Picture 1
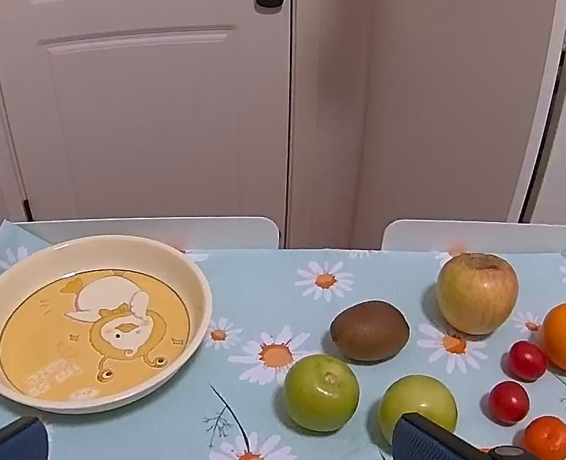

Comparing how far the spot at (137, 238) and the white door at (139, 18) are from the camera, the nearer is the spot at (137, 238).
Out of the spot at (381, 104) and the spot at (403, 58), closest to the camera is the spot at (403, 58).
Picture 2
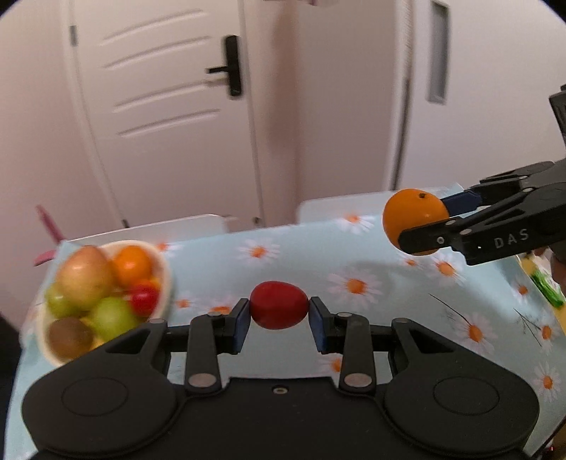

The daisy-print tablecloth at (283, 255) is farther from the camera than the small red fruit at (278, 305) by 0.192 metres.
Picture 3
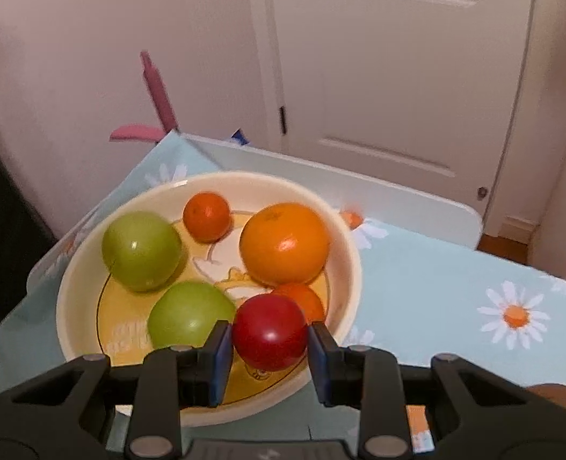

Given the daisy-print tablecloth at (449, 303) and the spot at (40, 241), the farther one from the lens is the spot at (40, 241).
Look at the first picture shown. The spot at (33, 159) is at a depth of 1.354 metres.
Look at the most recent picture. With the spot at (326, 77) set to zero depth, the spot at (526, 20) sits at -0.423 metres.
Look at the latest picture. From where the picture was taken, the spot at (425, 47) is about 0.961 metres away.
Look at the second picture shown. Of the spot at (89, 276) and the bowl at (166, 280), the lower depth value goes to the spot at (89, 276).
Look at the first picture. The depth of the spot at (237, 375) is 0.390 metres.
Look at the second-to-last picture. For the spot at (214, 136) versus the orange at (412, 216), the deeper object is the spot at (214, 136).
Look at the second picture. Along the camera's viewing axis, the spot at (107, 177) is 1.072 metres out.
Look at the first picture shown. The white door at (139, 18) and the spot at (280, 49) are 0.345 metres apart.
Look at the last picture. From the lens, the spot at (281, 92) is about 1.302 metres away.
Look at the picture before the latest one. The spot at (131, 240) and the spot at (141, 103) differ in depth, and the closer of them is the spot at (131, 240).
